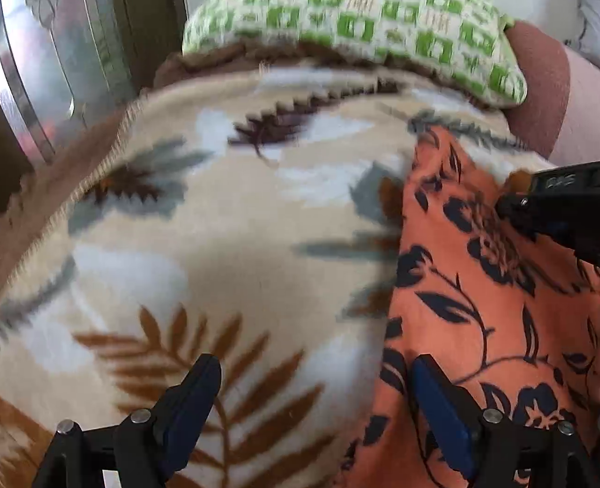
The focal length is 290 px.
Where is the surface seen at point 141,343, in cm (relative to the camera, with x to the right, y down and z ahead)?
(-9.0, 5.3, 13.6)

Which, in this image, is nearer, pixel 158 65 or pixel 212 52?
pixel 212 52

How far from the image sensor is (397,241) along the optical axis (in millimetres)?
177

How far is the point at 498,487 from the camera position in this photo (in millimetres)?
34

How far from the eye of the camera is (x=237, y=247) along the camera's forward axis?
176 millimetres

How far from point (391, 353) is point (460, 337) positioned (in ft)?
0.11

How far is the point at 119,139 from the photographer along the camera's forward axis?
0.25m

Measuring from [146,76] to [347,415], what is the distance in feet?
3.03

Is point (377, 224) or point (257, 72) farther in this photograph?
point (257, 72)

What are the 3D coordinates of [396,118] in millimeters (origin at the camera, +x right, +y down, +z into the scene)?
(99, -135, 269)

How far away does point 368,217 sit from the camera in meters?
0.19

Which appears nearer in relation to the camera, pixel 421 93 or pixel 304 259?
pixel 304 259

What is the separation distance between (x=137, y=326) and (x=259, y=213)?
108 mm

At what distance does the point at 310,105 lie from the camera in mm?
274

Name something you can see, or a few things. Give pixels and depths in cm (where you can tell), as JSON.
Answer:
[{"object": "green-checked pillow", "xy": [361, 22]}, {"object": "leaf-print blanket", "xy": [222, 250], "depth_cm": 17.6}]

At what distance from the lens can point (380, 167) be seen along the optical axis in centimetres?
22.2

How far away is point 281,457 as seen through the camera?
10.1 centimetres

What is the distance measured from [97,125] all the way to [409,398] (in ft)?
1.23
